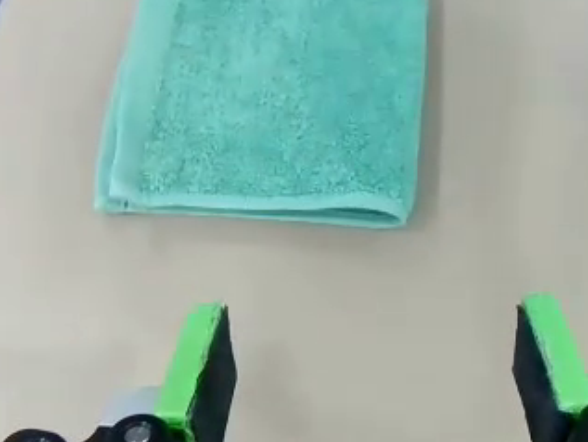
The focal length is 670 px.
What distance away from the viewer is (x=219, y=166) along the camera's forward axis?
0.360 meters

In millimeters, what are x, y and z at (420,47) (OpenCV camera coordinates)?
(70, -97, 363)

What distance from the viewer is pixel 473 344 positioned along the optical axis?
0.316 m

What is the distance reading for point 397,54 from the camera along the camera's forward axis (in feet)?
1.182

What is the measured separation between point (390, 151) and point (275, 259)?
8.0cm

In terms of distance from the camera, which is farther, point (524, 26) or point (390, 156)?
point (524, 26)

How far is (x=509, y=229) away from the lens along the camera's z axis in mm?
332

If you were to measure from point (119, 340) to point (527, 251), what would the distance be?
8.38 inches

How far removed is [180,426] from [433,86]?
292 mm

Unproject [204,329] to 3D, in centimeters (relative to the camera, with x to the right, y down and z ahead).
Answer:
(-1.9, 2.2, 13.8)

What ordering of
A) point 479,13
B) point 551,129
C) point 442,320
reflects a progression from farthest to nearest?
point 479,13, point 551,129, point 442,320

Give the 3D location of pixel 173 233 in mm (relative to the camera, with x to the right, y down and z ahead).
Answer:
(-64, 7, 353)

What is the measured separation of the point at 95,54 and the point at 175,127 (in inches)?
3.09

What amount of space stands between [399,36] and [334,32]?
0.123 feet

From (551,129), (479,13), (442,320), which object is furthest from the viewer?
(479,13)

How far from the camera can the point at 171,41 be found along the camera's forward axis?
38.9 cm

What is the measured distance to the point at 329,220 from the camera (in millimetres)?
344

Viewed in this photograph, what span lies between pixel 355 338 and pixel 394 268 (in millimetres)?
40

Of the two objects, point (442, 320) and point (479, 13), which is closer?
point (442, 320)

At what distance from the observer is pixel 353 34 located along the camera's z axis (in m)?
0.370

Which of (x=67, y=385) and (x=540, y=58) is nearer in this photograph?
(x=67, y=385)

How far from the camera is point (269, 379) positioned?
1.061 ft

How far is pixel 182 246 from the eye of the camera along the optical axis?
0.350 meters
